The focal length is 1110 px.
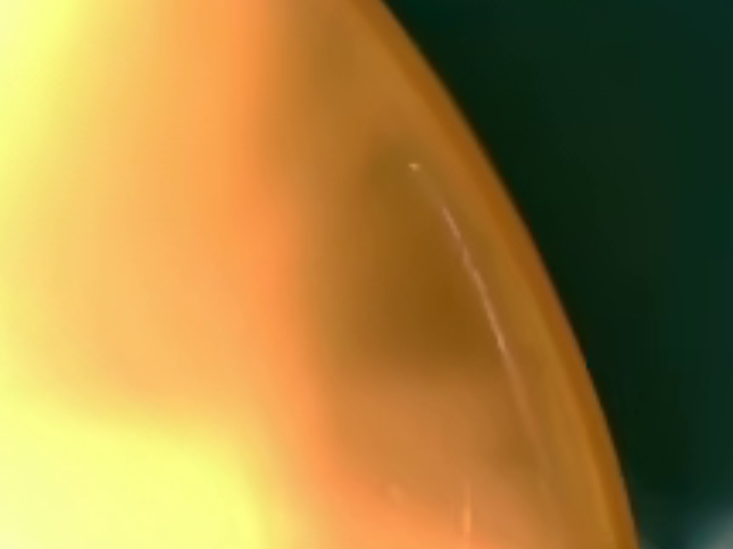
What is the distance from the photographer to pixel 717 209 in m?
0.090

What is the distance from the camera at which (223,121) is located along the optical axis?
3.68 inches

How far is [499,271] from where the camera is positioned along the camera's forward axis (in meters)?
0.093

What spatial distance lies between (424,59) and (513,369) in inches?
1.07

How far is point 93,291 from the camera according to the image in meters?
0.101

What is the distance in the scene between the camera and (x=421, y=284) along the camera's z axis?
0.306ft

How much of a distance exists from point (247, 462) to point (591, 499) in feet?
0.100

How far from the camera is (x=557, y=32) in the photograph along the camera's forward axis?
0.294 ft

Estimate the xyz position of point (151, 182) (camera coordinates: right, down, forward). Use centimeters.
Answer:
(-1.7, -0.8, 9.7)

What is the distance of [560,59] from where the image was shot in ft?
0.297

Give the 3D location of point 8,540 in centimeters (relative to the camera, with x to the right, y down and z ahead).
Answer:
(-3.1, 2.4, 11.2)

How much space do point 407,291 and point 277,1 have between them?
0.083 feet

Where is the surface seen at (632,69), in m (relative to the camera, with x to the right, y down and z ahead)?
(0.022, -0.017, 0.089)

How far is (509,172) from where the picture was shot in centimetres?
9.6

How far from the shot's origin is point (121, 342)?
0.334ft

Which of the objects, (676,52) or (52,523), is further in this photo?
(52,523)

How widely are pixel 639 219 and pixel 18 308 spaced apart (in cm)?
5.3
